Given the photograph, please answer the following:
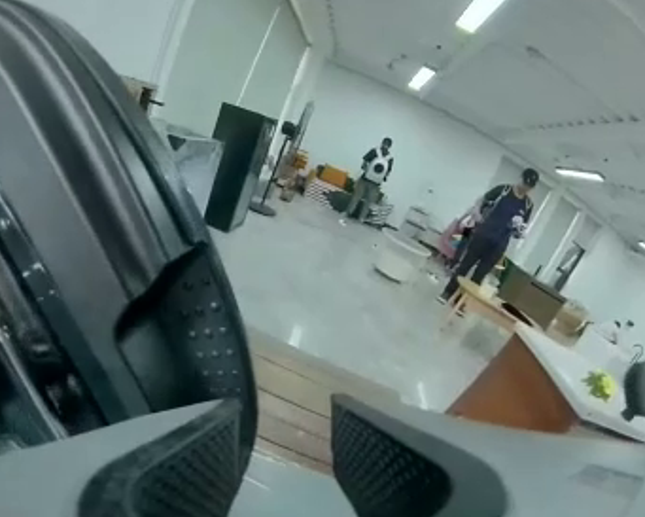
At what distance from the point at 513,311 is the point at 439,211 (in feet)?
11.459

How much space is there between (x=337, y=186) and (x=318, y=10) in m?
3.059

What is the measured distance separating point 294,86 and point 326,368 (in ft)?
14.907

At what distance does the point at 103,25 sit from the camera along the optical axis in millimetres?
843

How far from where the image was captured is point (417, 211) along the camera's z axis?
17.840 feet

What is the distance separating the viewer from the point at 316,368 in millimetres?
1282

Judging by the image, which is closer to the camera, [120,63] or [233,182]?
[120,63]

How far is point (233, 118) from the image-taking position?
6.803 feet

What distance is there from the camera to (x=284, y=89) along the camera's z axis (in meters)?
3.994

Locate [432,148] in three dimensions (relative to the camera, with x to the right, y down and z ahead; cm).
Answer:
(212.7, -207.9, 521.7)

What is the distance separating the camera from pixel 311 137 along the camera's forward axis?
17.326 feet

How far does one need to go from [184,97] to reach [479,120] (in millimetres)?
5063

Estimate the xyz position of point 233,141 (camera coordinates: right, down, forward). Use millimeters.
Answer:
(-698, -957, 2130)

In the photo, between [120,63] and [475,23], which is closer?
[120,63]

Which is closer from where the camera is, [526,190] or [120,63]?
[120,63]

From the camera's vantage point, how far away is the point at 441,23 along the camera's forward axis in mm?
2627

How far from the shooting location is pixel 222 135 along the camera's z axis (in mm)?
2110
